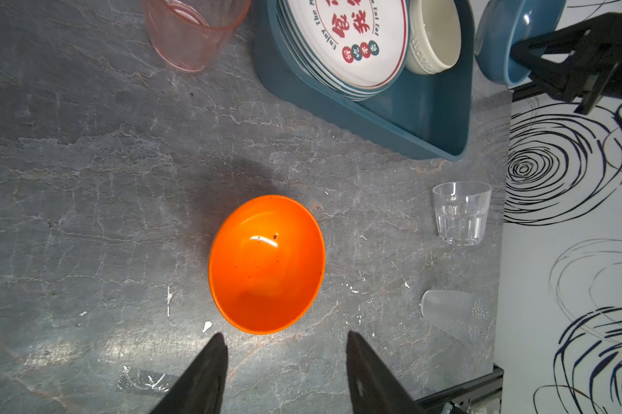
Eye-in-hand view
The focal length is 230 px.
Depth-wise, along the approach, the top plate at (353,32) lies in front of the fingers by 0.29 meters.
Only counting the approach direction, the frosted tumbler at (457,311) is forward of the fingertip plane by 0.19 meters.
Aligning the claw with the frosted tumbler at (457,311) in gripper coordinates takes 0.27 meters right and 0.21 meters down.
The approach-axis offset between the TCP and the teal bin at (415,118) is 0.37 meters.
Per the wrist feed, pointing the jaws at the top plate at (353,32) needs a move up.
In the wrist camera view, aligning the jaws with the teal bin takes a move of 0.23 meters right and 0.04 meters up.
